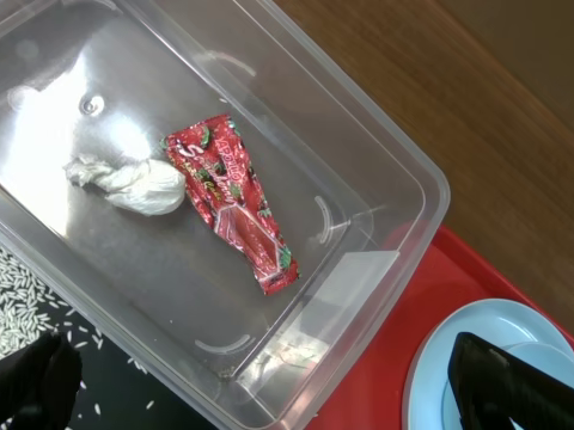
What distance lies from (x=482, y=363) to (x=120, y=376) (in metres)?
0.234

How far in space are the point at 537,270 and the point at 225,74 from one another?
0.344 m

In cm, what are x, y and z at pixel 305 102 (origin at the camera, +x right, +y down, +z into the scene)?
(1.2, -7.7, 26.5)

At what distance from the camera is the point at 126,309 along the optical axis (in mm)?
245

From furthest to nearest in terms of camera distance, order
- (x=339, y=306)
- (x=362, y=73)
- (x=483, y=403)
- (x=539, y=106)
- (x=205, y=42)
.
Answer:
(x=539, y=106) > (x=362, y=73) > (x=205, y=42) > (x=339, y=306) > (x=483, y=403)

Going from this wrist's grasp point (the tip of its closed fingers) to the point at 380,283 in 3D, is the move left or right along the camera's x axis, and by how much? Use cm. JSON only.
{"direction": "right", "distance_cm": 5.7}

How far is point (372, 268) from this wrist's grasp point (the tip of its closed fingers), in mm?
154

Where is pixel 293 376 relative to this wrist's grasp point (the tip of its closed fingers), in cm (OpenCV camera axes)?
(1.0, 5.6, 11.9)

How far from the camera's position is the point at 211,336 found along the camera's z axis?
270mm

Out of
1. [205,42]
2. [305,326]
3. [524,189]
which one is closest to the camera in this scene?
[305,326]

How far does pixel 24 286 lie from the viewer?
9.37 inches

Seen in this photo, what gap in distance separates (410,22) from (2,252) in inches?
16.21

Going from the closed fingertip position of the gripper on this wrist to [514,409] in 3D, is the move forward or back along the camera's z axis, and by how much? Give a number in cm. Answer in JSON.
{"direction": "back", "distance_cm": 2.1}

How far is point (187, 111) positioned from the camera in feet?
0.975

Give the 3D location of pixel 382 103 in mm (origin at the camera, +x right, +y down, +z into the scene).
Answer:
(88, -104, 367)

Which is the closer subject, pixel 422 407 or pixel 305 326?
pixel 305 326

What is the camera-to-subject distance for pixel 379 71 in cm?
37.4

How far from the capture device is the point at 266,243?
27.7cm

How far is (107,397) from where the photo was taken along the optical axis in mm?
242

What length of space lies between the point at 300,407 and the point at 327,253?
0.471 ft

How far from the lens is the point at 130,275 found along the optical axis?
0.261 metres

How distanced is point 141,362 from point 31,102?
0.212m

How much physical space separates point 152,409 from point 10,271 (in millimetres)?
128

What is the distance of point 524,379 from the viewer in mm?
72

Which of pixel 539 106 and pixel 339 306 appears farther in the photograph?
pixel 539 106

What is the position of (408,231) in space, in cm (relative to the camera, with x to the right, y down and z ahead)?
(7.2, 1.0, 23.5)

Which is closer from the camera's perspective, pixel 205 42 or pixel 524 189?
pixel 205 42
